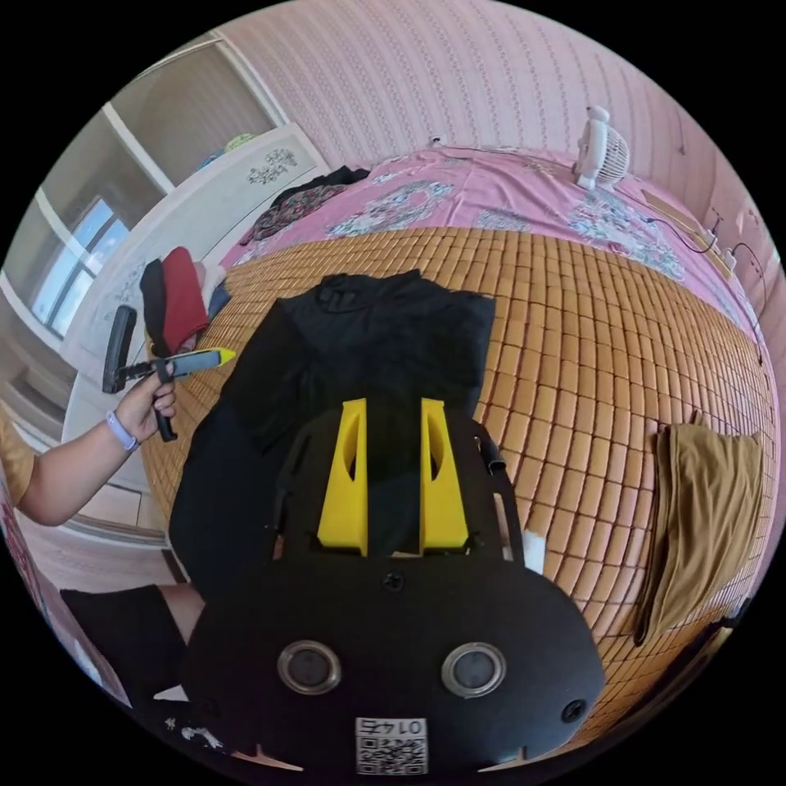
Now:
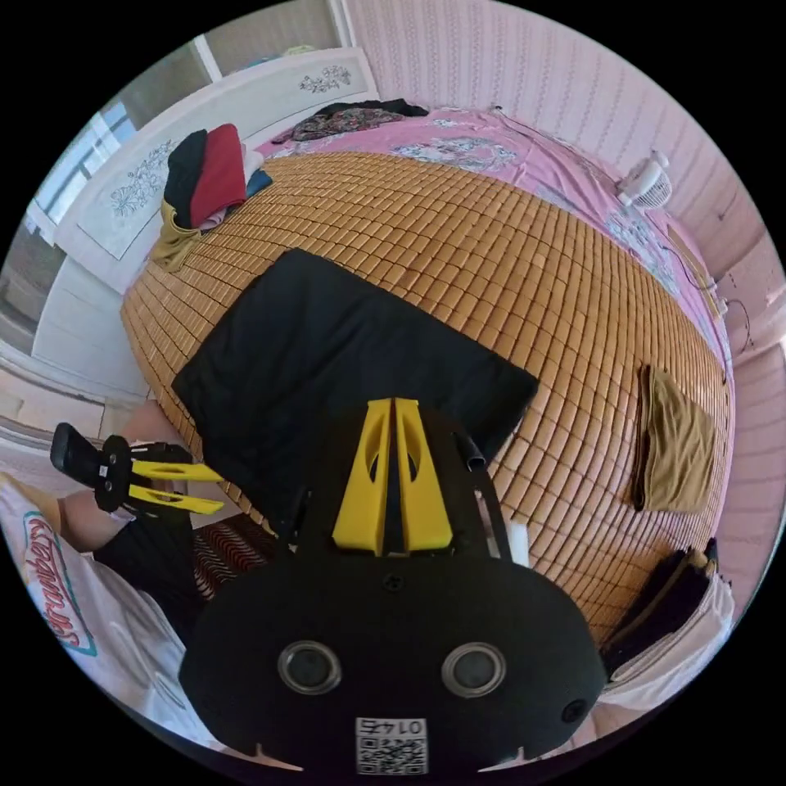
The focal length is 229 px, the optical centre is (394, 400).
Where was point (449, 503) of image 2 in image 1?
on the gripper
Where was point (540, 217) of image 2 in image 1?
[480, 256]
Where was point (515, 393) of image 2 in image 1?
hidden
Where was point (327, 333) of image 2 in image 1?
[254, 480]
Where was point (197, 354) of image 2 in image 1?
[180, 486]
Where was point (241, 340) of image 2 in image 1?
[203, 480]
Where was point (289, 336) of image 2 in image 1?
[230, 480]
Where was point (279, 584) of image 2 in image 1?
on the gripper
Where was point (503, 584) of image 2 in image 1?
on the gripper
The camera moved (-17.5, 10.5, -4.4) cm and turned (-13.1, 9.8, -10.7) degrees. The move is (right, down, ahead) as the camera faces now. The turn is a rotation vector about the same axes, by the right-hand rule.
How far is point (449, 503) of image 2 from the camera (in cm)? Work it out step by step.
In image 1: it moves with the camera, so can't triangulate
Depth ≈ 6.7 cm
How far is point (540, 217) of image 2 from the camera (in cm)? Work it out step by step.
In image 1: (480, 256)
Lens distortion: too large to triangulate
Depth ≈ 34.8 cm
